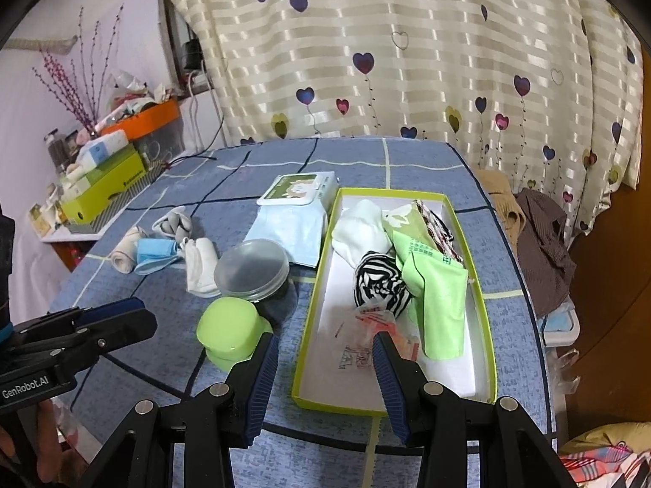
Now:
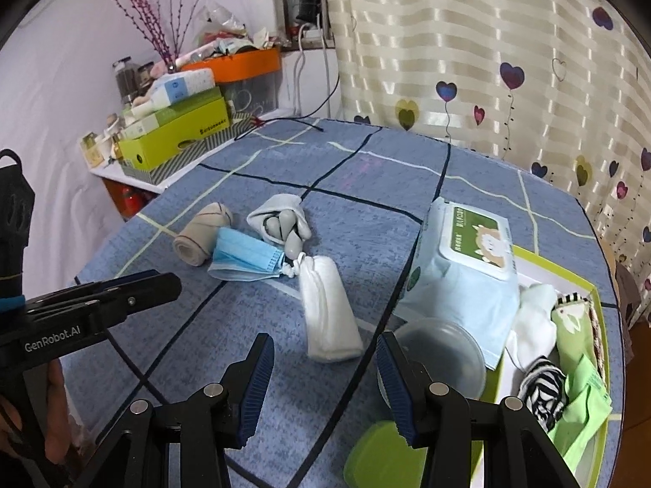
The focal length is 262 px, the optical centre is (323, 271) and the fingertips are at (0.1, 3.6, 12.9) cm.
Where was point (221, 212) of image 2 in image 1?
[139, 231]
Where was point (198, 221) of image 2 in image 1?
[125, 240]
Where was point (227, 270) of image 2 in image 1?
[145, 265]
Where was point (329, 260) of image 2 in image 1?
[206, 239]
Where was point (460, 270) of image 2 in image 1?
[268, 209]
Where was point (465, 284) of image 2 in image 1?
[274, 216]
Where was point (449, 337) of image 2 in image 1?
[249, 246]
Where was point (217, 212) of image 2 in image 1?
[136, 232]
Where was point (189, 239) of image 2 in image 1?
[120, 252]
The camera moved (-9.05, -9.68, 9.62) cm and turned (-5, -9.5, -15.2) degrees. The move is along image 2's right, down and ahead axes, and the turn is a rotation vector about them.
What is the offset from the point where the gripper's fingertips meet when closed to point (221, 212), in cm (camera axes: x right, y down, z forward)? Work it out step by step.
In image 1: (139, 231)
Lens distortion: too large to triangulate
Estimated depth ≈ 28.5 cm
Right of the camera ≈ -12.0 cm
Down from the camera ≈ -6.9 cm
Offset = (right, down, depth) − fingertips = (-12.0, -6.9, 28.5) − (0.1, 3.6, 12.9) = (-12.1, -10.5, 15.6) cm
Between the fingers? no
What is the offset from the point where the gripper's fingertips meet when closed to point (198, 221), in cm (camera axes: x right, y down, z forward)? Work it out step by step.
In image 1: (125, 240)
Lens distortion: too large to triangulate
Estimated depth ≈ 26.8 cm
Right of the camera ≈ -14.1 cm
Down from the camera ≈ -5.6 cm
Offset = (right, down, depth) − fingertips = (-14.1, -5.6, 26.8) − (0.1, 3.6, 12.9) = (-14.2, -9.2, 13.9) cm
Between the fingers? no
